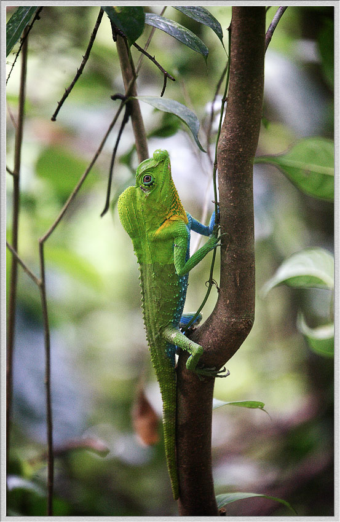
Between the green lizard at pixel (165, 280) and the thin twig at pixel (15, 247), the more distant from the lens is the thin twig.
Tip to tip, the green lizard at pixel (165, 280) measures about 285 millimetres.
